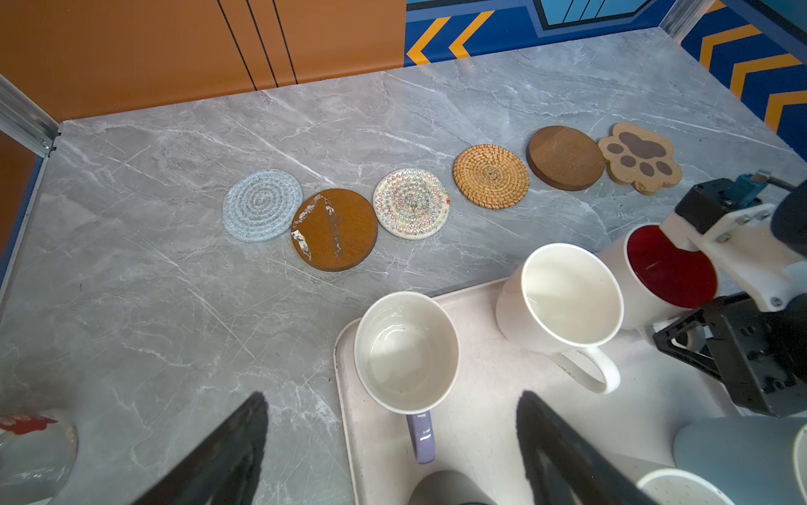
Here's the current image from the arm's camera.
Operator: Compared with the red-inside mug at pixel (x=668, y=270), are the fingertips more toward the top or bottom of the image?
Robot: bottom
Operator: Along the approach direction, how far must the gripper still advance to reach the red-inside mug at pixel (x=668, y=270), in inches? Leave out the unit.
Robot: 7.4
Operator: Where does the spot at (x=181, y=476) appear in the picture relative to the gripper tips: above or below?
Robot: below
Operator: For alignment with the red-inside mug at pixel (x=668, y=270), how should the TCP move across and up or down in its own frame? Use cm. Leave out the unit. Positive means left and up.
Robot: -29.0, -6.5
